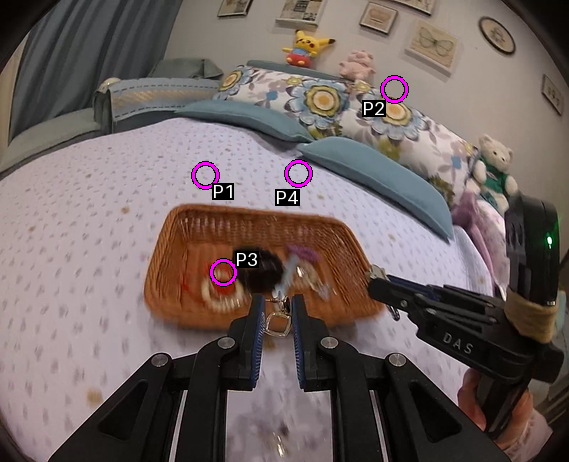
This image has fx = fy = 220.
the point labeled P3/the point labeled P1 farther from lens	the point labeled P1
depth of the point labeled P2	33.2 in
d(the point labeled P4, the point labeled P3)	18.8 in
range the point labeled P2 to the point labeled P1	42.7 in
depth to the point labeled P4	25.8 in
